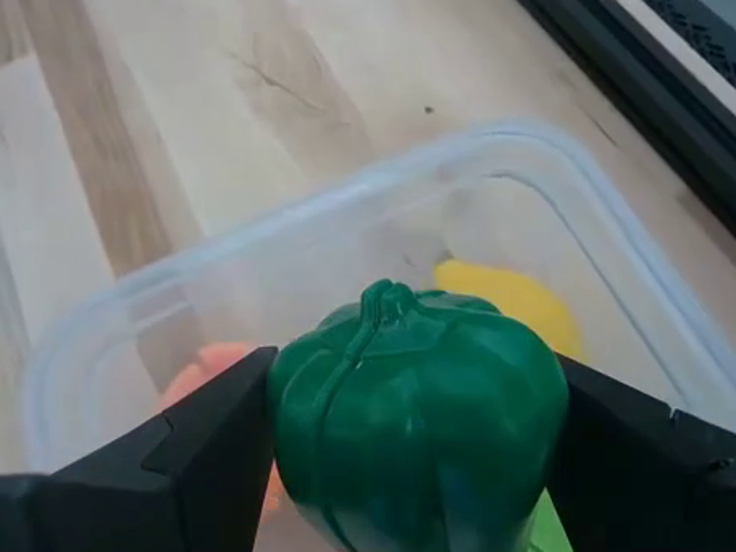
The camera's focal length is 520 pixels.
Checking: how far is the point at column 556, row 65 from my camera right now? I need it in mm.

239 mm

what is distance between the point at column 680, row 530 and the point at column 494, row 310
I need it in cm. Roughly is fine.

4 cm

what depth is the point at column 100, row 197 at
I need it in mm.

240 mm

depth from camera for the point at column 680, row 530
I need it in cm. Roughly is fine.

6 cm

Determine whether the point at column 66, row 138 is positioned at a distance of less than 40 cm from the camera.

yes

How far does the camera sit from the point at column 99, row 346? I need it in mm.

149 mm

